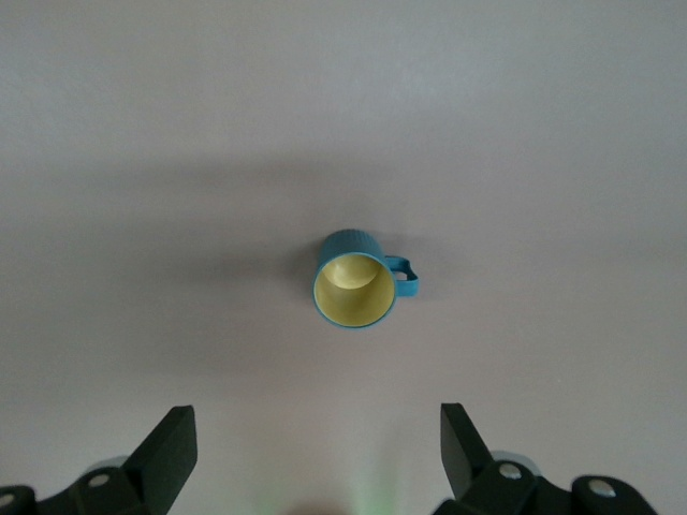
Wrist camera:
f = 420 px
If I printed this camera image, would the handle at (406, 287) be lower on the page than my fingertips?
No.
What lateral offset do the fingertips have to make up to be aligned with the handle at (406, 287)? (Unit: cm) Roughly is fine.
Roughly 7 cm to the right.
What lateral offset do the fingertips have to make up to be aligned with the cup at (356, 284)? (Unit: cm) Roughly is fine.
Roughly 3 cm to the right.
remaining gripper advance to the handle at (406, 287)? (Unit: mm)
257 mm more.
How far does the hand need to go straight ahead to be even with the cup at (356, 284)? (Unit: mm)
About 339 mm along the axis.
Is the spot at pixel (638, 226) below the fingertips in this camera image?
No.
